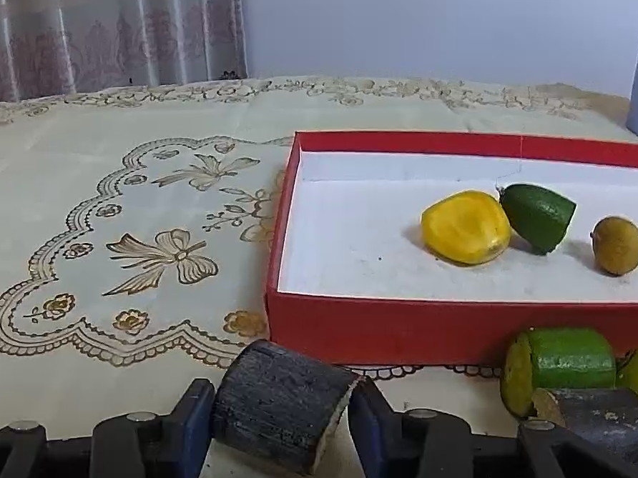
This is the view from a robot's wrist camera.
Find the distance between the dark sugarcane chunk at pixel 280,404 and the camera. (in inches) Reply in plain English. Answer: The z-distance from the camera to the dark sugarcane chunk at pixel 280,404 is 5.2 inches.
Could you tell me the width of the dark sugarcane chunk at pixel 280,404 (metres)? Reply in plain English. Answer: The dark sugarcane chunk at pixel 280,404 measures 0.033 metres across.
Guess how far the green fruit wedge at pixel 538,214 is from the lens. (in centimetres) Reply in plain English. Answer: From the lens, the green fruit wedge at pixel 538,214 is about 25.4 centimetres away.
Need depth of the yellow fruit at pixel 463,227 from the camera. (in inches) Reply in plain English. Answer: Seen from the camera, the yellow fruit at pixel 463,227 lies at a depth of 10.1 inches.
